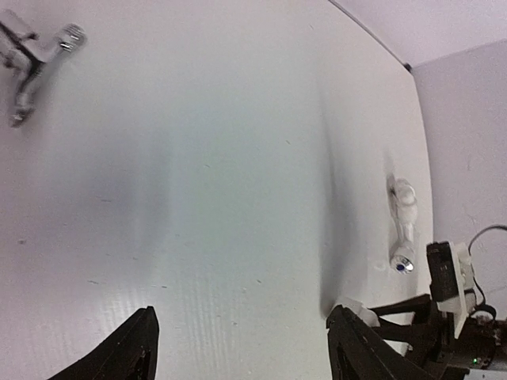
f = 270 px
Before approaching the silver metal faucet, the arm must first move 13.3 centimetres left and 10.4 centimetres up.
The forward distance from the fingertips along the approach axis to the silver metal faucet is 7.8 centimetres.
